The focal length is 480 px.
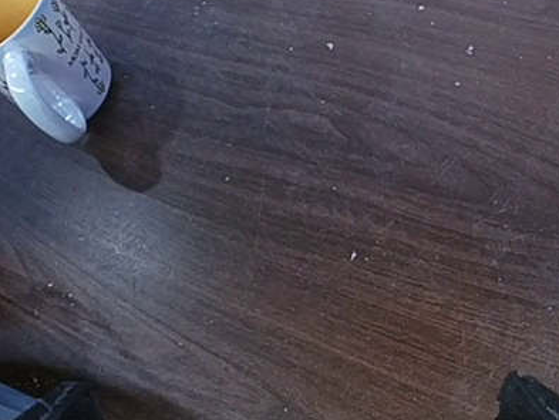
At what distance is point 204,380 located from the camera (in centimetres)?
29.7

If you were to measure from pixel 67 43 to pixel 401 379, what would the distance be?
334 millimetres

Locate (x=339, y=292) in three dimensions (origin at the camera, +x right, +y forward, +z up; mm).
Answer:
(37, 301, -52)

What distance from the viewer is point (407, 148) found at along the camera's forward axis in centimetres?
32.6

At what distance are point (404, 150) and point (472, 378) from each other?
0.159m

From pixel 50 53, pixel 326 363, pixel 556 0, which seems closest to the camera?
pixel 326 363

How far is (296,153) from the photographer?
342 millimetres

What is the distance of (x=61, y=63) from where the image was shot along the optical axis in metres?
0.333

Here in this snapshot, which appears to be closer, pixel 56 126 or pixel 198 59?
pixel 56 126

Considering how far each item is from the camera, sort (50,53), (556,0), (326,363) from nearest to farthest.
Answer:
(326,363) < (50,53) < (556,0)

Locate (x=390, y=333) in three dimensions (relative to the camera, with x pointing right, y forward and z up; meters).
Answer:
(0.067, 0.285, -0.077)

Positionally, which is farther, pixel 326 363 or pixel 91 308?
pixel 91 308

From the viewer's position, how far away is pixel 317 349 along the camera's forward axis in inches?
11.46

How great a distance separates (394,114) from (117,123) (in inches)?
8.89

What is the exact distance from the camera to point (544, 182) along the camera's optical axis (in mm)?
296

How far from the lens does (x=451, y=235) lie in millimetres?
298

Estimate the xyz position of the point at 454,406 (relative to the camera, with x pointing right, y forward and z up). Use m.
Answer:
(0.103, 0.261, -0.119)

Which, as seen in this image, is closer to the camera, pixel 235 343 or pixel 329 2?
pixel 235 343

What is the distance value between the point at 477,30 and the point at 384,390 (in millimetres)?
281

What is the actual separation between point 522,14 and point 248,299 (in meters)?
0.315

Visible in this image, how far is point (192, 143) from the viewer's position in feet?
1.194

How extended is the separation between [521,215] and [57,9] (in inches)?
14.26

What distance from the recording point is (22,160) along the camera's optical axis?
39.7 centimetres
